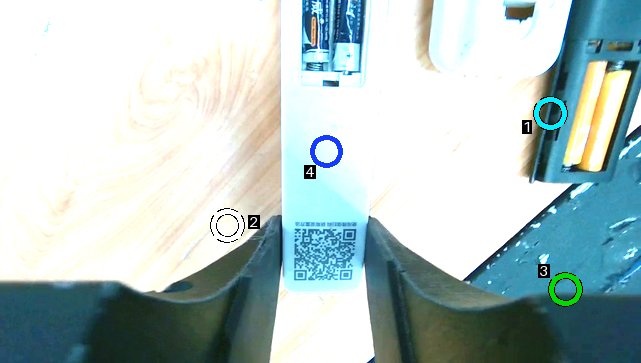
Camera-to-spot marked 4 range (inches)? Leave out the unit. 4.8
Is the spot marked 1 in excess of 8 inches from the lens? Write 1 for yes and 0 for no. 0
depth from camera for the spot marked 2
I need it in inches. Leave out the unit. 5.9
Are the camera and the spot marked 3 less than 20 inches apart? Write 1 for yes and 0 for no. 1
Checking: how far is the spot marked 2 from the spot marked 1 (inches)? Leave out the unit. 6.0
